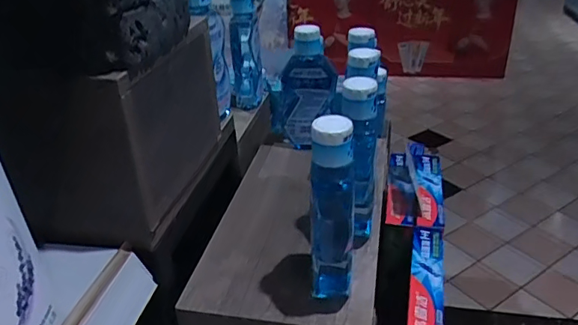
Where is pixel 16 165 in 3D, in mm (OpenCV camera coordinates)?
(-249, 3, 448)

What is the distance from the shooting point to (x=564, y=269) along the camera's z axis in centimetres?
183.0

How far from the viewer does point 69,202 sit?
465 mm

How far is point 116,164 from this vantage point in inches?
17.19

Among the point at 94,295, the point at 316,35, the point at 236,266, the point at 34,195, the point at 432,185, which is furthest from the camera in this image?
the point at 432,185

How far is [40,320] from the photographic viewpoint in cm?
34.4

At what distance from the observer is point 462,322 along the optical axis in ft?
5.53

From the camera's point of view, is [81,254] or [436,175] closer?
[81,254]

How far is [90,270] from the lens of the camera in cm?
45.7

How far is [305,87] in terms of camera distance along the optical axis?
2.420ft

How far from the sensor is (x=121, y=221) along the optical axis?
0.47m

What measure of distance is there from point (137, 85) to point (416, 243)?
1.544 feet

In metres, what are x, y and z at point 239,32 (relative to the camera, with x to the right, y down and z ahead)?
(-0.080, -0.211, 0.798)

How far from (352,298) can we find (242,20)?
472 mm

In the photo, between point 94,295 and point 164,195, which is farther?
point 164,195

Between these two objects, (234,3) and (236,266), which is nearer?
(236,266)

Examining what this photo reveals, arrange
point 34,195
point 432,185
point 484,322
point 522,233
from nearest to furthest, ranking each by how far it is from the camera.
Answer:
point 34,195 < point 432,185 < point 484,322 < point 522,233

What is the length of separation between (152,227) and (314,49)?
0.37m

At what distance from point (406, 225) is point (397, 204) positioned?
4.7cm

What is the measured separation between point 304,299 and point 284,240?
0.304ft

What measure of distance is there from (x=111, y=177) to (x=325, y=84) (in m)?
0.38

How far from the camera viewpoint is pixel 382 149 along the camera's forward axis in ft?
2.49

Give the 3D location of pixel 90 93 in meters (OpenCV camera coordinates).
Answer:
(-0.161, -0.056, 0.397)
